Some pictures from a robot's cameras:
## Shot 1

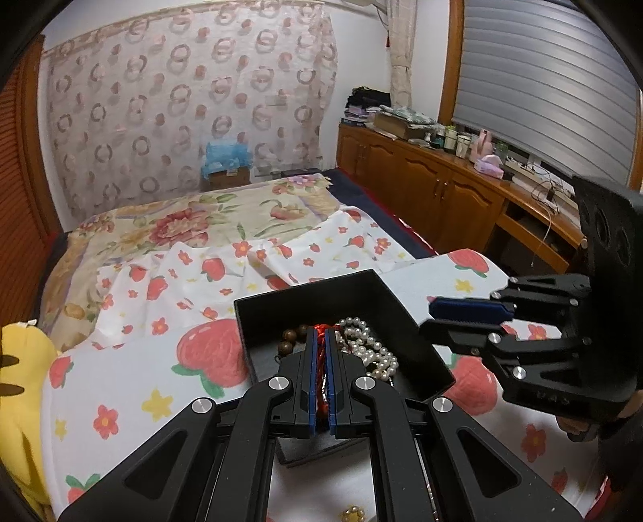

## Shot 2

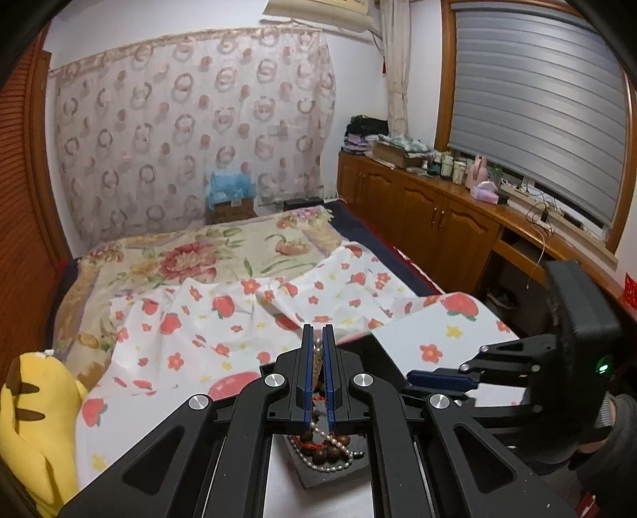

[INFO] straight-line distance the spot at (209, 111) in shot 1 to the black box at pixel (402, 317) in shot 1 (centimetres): 190.3
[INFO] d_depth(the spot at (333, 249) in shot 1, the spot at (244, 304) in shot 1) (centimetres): 59.2
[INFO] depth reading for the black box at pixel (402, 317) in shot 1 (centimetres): 19.6
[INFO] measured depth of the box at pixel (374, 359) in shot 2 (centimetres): 25.6
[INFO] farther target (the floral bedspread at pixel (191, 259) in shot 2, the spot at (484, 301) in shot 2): spot at (484, 301) in shot 2
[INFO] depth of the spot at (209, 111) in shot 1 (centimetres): 136.9
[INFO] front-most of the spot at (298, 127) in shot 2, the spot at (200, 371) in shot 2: spot at (200, 371) in shot 2
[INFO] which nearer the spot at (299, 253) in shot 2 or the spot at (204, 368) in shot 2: spot at (204, 368) in shot 2
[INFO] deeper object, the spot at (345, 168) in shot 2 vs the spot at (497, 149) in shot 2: spot at (345, 168) in shot 2
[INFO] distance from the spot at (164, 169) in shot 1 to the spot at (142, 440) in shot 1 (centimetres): 189.9
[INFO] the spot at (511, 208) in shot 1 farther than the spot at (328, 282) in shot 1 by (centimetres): 73.1
